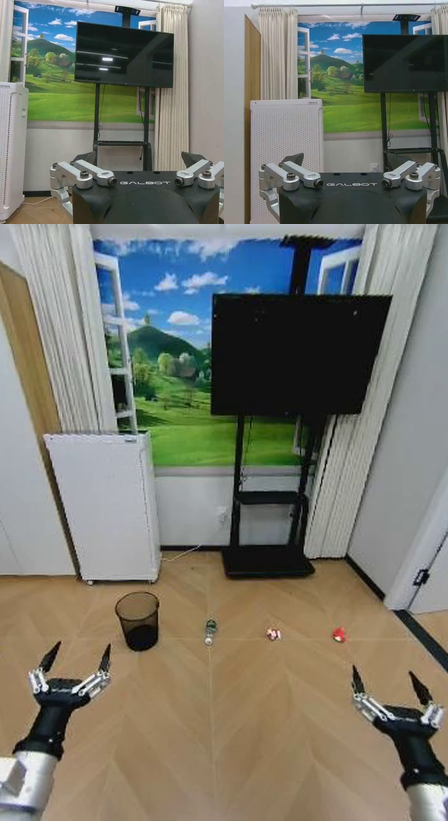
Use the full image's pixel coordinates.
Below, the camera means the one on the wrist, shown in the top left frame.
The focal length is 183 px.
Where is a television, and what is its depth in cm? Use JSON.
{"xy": [123, 55], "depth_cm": 174.9}
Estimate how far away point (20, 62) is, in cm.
184.6
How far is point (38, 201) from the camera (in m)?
1.725
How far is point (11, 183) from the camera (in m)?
1.366
